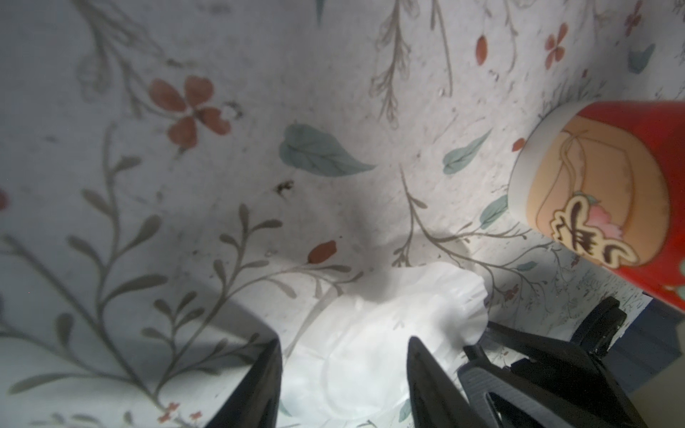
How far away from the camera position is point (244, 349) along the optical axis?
0.09 m

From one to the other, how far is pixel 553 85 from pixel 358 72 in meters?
0.10

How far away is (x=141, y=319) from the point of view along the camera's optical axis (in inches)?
2.67

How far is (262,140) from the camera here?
0.206 ft

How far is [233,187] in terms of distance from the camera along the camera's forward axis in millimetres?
64

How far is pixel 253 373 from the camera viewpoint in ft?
0.25

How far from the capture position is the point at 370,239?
0.09m

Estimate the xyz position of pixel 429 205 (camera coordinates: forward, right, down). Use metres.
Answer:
(0.100, 0.037, -0.003)

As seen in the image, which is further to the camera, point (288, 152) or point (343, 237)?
point (343, 237)

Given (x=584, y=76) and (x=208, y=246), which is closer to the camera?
(x=208, y=246)

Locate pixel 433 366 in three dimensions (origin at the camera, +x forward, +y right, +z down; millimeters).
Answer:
(77, 30, 46)

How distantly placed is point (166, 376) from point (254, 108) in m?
0.09

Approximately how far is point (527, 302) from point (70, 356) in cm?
26.3

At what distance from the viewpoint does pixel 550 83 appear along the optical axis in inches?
4.04

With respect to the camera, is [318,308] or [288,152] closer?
[288,152]

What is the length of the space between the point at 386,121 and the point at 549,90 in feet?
0.28

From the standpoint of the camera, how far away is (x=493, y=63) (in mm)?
85

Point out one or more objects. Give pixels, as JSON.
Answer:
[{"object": "film", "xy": [370, 352]}]
